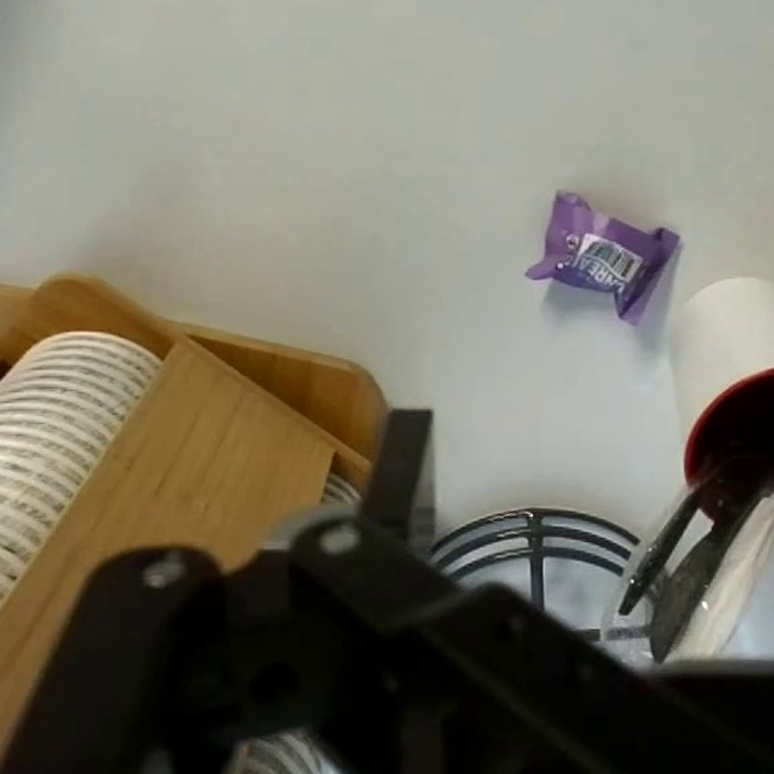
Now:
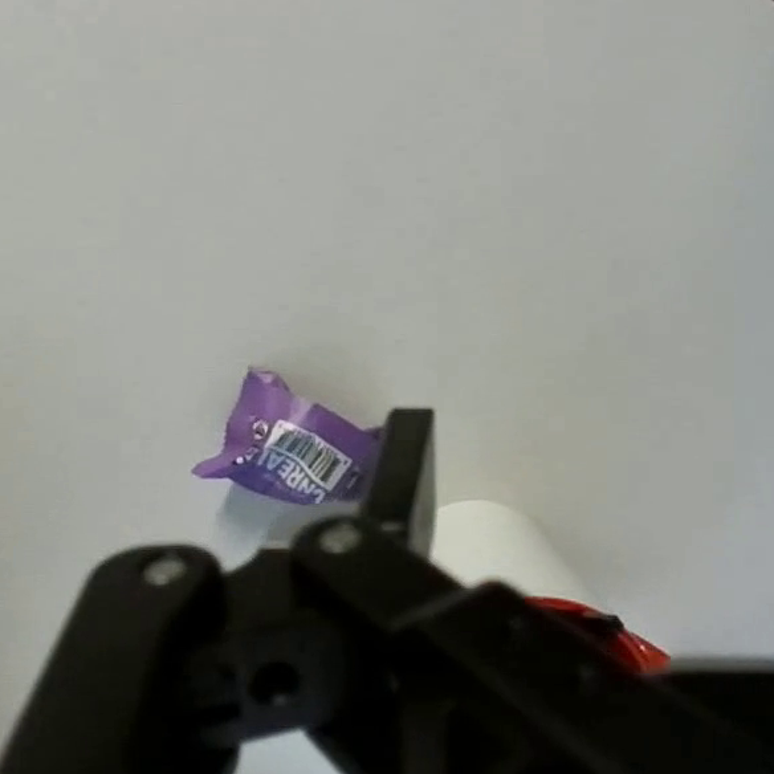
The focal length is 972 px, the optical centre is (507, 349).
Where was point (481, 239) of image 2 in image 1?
[737, 68]
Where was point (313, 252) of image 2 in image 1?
[599, 97]
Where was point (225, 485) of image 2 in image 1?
[548, 283]
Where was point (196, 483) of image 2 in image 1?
[529, 282]
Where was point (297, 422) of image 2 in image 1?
[600, 234]
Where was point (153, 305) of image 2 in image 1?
[482, 153]
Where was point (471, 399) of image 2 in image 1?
[732, 200]
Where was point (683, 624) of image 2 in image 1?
out of view
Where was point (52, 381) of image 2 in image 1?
[417, 217]
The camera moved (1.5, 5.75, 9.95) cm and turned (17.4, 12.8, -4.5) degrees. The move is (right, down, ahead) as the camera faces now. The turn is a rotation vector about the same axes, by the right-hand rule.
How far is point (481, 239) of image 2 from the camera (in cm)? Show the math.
In image 1: (737, 68)
Lens distortion: small
With the camera's turn undone = (737, 68) rotated by (-17.4, -12.8, 4.5) degrees = (519, 384)
Shift in y = 384 - 239 = 145 px
Pixels from centre = 384 - 349 = 35 px
Depth = (focal length * move down - pixels from centre * move ahead) / shift = (972 * 5.75 - 35 * 9.95) / 145 = (5589 - 348.25) / 145 = 5240.75 / 145 = 36.1 cm
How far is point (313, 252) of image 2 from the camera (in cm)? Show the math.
In image 1: (599, 97)
Lens distortion: small
With the camera's turn undone = (599, 97) rotated by (-17.4, -12.8, 4.5) degrees = (387, 398)
Shift in y = 398 - 252 = 146 px
Pixels from centre = 398 - 349 = 49 px
Depth = (focal length * move down - pixels from centre * move ahead) / shift = (972 * 5.75 - 49 * 9.95) / 146 = (5589 - 487.55) / 146 = 5101.45 / 146 = 34.9 cm
